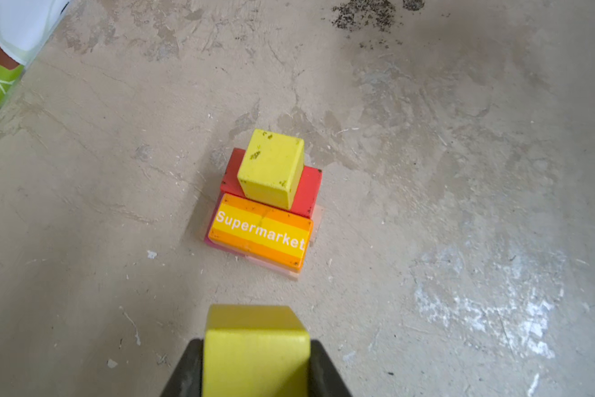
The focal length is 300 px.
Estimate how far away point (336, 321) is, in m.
0.196
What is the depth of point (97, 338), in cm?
21.6
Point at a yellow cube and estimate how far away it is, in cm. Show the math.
Position in the image: (272, 164)
Edges: (243, 159), (300, 176)
Apparent size = √((300 - 243)² + (176 - 159)²) = 59 px
Actual size ≈ 3.1 cm
Depth = focal length · actual size / apparent size = 300 · 3.1 / 59 = 15.8 cm
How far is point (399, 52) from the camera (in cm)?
26.3
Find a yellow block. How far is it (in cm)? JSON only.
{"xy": [257, 340], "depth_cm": 8.3}
